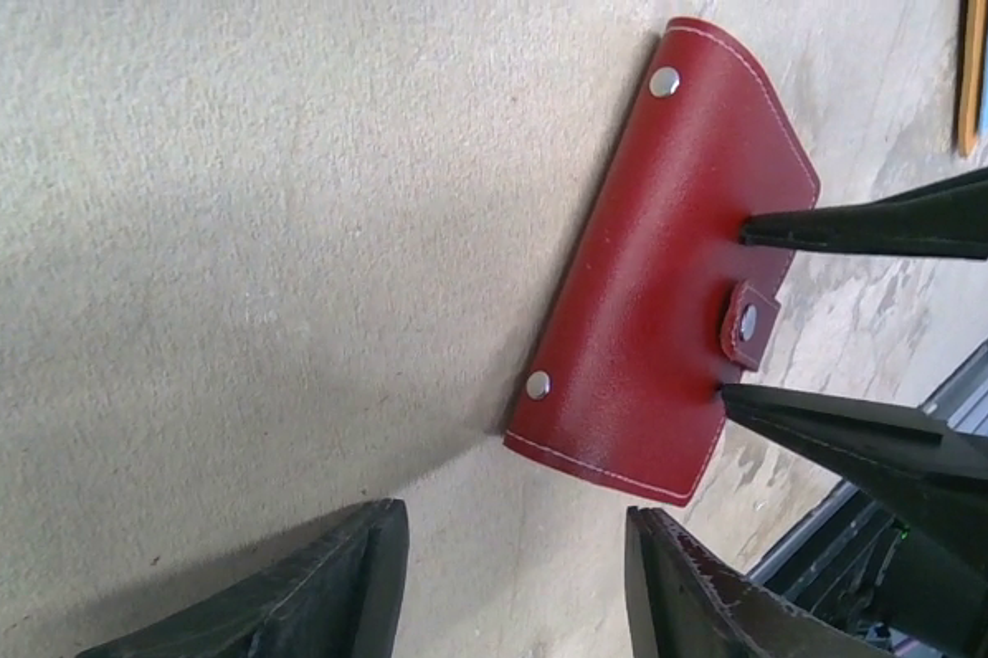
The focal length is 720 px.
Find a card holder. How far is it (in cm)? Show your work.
Location: (656, 281)
Edge pixels: (595, 484), (761, 68)
Size in the image = sqrt((761 - 595)^2 + (484 - 68)^2) = 448 px
Actual size ≈ 10.6 cm
Depth = focal length * actual size / size in the image = 720 * 10.6 / 448 = 17.0 cm
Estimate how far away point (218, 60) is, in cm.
10.3
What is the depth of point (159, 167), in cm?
10.2
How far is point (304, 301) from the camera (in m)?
0.124
